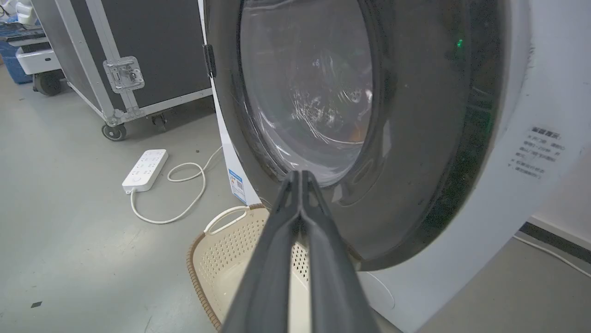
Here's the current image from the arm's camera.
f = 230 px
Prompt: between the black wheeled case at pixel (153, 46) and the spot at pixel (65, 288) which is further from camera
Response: black wheeled case at pixel (153, 46)

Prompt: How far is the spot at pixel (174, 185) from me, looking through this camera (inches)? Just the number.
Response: 33.7

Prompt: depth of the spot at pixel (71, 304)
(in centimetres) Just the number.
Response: 50.9

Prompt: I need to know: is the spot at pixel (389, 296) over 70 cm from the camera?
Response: No.

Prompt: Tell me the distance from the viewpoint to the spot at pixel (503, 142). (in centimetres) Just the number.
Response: 21.3

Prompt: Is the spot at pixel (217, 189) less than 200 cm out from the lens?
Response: Yes.

